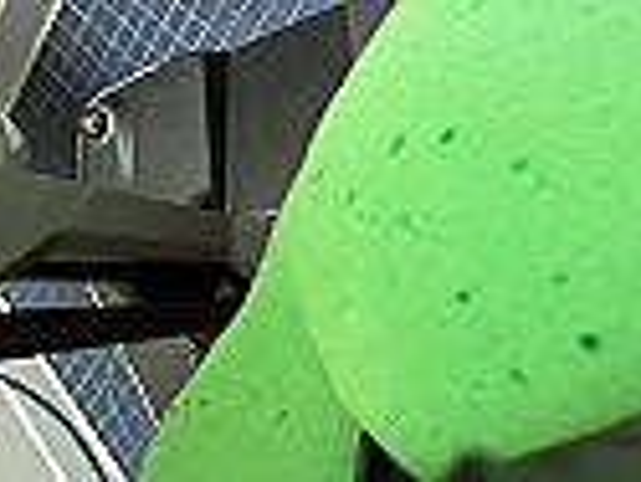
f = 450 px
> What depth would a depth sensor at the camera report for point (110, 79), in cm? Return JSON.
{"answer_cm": 100.3}
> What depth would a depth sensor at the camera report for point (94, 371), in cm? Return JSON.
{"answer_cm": 101.2}
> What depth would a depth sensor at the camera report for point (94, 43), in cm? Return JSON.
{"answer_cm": 102.0}
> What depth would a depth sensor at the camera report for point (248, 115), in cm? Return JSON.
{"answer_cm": 55.3}
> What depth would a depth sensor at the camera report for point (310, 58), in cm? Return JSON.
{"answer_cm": 52.1}
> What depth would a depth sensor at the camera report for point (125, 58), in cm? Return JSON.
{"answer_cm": 98.3}
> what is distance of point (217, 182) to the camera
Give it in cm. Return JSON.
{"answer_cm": 53.2}
